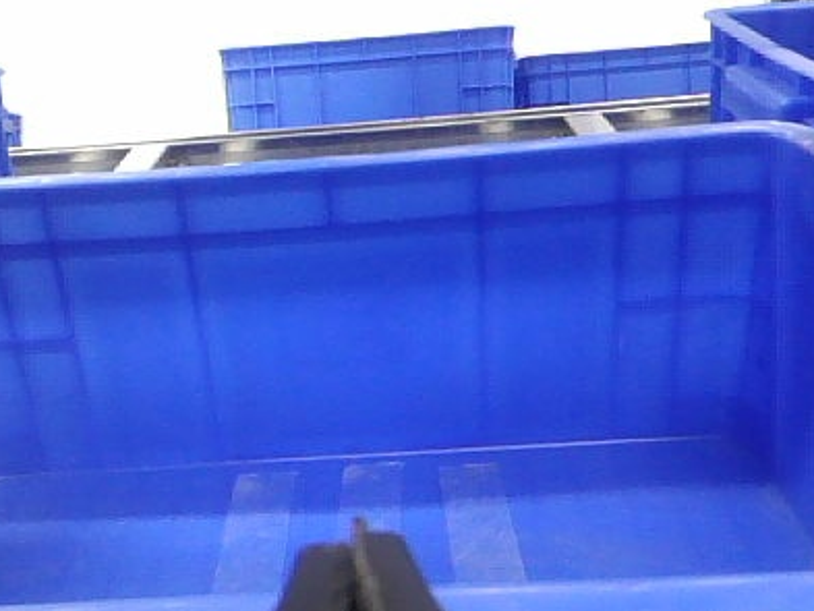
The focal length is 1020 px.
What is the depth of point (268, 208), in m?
0.473
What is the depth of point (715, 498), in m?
0.476
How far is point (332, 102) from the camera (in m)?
1.499
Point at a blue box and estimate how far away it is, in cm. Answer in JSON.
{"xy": [415, 75], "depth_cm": 148.6}
